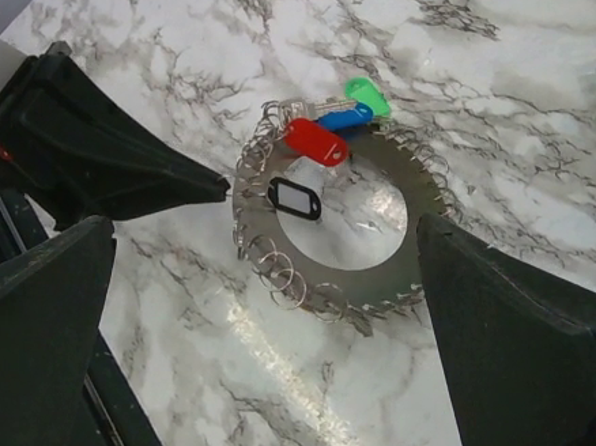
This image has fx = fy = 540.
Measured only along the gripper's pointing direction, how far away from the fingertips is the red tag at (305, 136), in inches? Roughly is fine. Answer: 6
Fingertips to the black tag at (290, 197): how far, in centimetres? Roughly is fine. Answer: 20
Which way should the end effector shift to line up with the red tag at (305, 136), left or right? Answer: right
